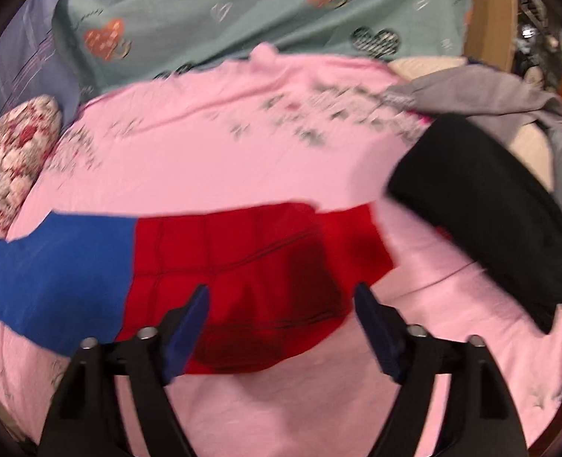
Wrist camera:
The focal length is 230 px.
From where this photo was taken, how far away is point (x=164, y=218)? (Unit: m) It's about 0.204 m away.
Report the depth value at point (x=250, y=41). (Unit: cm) 41.2 cm, roughly.
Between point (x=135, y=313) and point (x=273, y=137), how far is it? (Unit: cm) That's roughly 26.1 cm.
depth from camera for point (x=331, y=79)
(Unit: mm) Roughly 363 mm from the viewpoint.
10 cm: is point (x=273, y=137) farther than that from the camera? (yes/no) Yes
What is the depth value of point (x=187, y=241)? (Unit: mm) 189 mm or so.
